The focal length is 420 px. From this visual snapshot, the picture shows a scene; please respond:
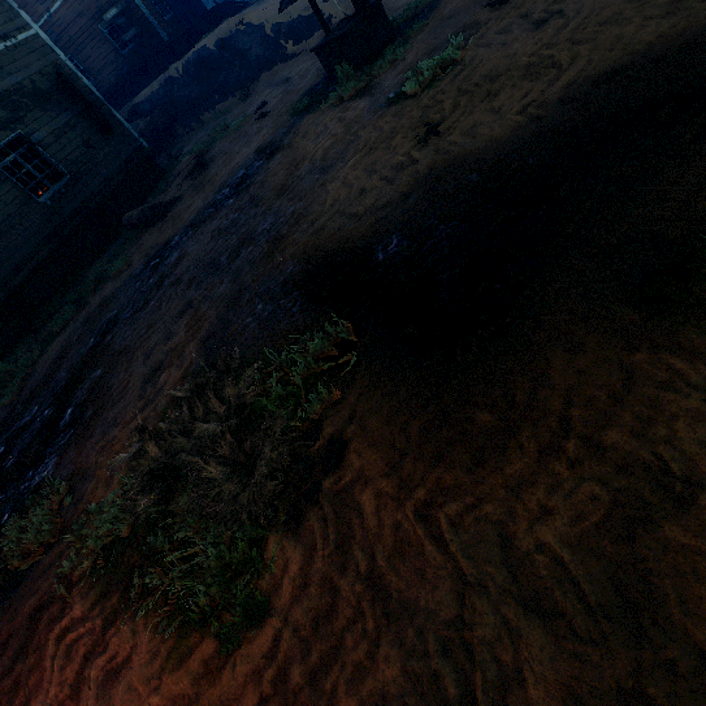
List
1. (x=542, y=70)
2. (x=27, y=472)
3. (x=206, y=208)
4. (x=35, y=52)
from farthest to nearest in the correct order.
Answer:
1. (x=35, y=52)
2. (x=206, y=208)
3. (x=27, y=472)
4. (x=542, y=70)

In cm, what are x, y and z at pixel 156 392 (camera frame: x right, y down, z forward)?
(-228, 44, 496)

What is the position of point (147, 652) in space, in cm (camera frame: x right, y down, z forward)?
(-133, 193, 283)

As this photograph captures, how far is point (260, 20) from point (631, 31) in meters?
18.2

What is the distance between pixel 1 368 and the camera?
9.46 m

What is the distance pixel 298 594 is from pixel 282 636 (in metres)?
0.21

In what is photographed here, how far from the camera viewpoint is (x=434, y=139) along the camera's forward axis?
4957mm

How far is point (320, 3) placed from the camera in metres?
15.9

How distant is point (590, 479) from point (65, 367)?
27.4 ft

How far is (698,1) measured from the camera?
3.75 metres

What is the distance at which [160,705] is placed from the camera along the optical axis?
2.54 metres

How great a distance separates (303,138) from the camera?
855 cm

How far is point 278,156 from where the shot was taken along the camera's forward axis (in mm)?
8635

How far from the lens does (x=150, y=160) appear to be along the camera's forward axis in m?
15.1

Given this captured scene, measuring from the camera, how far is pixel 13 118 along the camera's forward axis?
453 inches

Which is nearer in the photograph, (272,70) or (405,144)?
(405,144)

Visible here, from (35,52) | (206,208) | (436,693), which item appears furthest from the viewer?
(35,52)

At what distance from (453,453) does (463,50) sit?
654cm

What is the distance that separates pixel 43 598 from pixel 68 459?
1825 millimetres

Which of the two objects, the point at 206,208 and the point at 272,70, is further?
the point at 272,70

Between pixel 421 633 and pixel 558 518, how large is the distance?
2.74 feet

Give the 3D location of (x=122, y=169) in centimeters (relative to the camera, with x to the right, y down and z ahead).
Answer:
(-769, -618, 1397)

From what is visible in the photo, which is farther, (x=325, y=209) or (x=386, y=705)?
(x=325, y=209)
